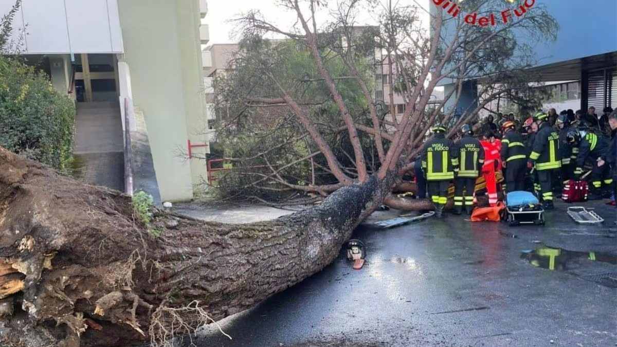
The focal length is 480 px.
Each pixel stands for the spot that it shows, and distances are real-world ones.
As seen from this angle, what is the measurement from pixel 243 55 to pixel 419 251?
17.6ft

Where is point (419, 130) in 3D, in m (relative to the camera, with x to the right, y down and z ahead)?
(2.47, -0.95, 10.61)

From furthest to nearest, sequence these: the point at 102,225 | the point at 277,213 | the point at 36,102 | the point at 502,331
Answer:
the point at 277,213, the point at 36,102, the point at 502,331, the point at 102,225

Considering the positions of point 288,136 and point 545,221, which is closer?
point 545,221

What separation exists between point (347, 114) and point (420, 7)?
121 inches

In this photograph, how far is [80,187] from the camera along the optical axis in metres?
2.76

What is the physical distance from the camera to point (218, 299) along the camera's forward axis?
3.44 metres

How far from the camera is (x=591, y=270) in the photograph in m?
4.62

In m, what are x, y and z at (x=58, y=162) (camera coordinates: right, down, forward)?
(-3.28, -0.15, 6.27)

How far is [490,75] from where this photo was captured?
10094 mm

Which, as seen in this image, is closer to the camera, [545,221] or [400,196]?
[545,221]

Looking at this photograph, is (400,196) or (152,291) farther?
(400,196)

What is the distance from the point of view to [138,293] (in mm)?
2854

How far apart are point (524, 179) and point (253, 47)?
17.6ft

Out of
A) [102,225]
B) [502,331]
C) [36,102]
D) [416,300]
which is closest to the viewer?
[102,225]

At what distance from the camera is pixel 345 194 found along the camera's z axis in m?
6.37

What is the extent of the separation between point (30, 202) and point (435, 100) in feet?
32.5

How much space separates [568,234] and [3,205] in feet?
20.1

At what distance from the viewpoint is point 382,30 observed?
9961mm

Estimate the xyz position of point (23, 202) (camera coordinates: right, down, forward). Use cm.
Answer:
(-155, 16, 259)

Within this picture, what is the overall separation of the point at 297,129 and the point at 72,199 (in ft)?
23.8

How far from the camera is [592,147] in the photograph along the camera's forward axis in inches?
325

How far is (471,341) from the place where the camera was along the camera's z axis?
3.27 metres
